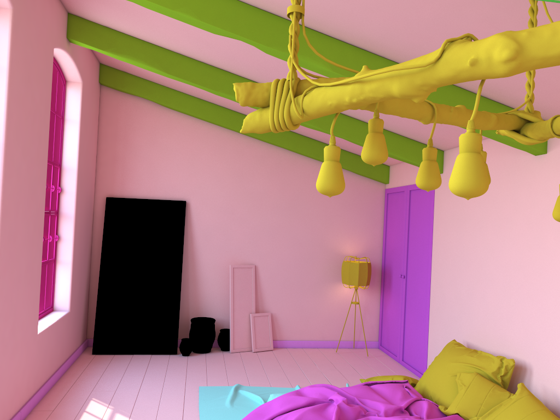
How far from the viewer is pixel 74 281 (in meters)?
6.19

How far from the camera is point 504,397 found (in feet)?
13.3

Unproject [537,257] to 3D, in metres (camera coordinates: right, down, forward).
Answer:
(2.27, 0.37, 4.27)

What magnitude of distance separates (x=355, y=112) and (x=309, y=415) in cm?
334

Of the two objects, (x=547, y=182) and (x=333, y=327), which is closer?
(x=547, y=182)

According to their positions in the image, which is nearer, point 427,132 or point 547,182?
point 547,182

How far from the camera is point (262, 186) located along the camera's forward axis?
297 inches

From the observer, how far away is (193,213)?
7356mm

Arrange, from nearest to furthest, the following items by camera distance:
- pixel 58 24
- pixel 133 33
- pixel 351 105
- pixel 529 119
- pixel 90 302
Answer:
pixel 351 105 < pixel 529 119 < pixel 58 24 < pixel 133 33 < pixel 90 302

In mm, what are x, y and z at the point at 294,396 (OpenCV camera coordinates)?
(128, 1601, 4300)

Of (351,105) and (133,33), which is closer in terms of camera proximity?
(351,105)

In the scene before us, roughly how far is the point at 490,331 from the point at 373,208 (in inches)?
128

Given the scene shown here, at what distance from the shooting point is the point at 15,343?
426 cm

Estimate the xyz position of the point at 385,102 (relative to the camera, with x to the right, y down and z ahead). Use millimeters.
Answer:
(411, -439, 1881)

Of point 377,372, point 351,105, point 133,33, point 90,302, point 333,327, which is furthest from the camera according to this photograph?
point 333,327

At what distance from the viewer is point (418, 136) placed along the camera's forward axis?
5.77 meters

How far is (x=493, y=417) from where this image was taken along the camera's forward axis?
12.6ft

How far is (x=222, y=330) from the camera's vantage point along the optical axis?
732cm

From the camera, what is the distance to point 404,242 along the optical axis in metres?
7.01

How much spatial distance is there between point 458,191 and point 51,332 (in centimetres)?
519

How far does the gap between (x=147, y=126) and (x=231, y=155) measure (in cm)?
131

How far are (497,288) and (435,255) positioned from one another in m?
1.34

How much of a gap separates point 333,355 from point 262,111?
19.9 feet
